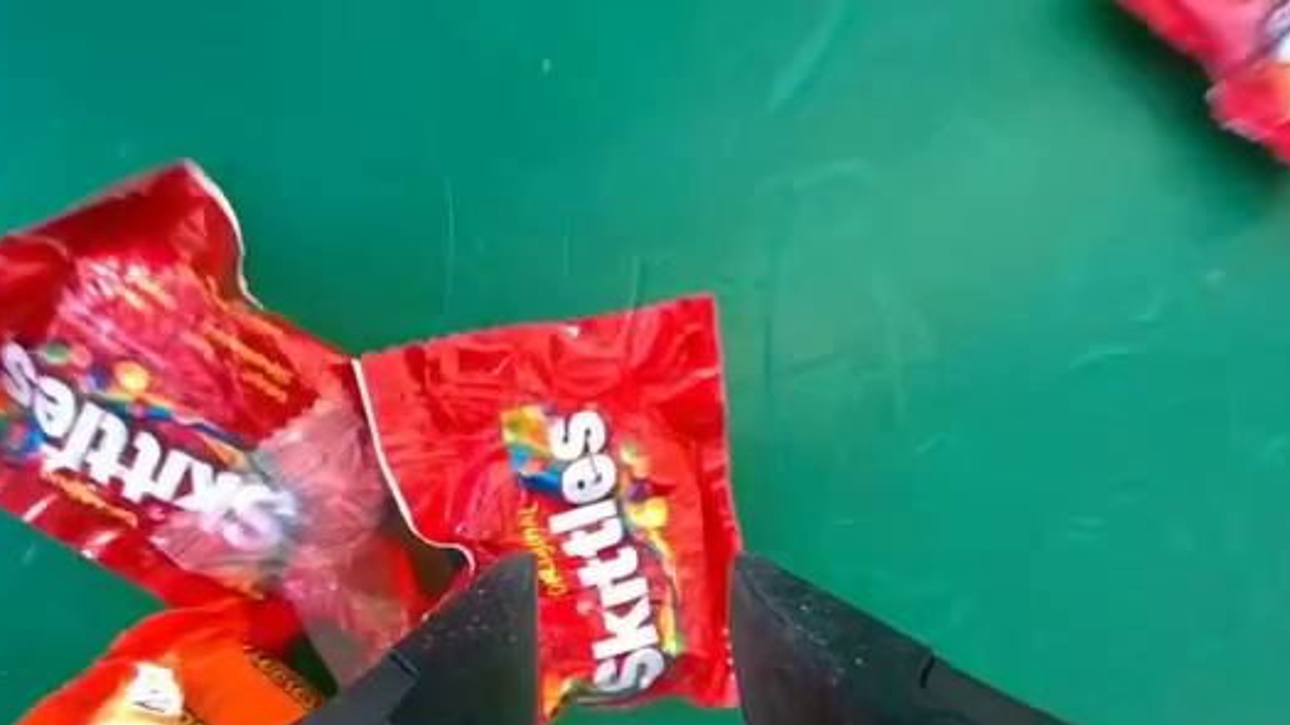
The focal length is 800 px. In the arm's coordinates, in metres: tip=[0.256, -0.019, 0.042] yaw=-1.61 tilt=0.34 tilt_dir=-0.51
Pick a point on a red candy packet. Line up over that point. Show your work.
Red candy packet: pixel (549, 421)
Going straight down, the gripper lands at: (594, 548)
Error right in the picture: about -0.007 m
Error up in the picture: about 0.023 m
Picture right, in the arm's axes = (cos(yaw), sin(yaw)) = (cos(-1.61), sin(-1.61)) = (-0.039, -0.999)
Picture up, in the arm's axes = (-sin(yaw), cos(yaw)) = (0.999, -0.039)
Move = error right * picture right + error up * picture up = -0.007 * (-0.039, -0.999) + 0.023 * (0.999, -0.039) = (0.023, 0.006) m
Target = tip + move = (0.256, -0.019) + (0.023, 0.006) = (0.279, -0.013) m
Length of the move = sqrt(0.023^2 + 0.006^2) = 0.024 m
Already lined up (within 0.02 m)? 0.024 >= 0.02, so no
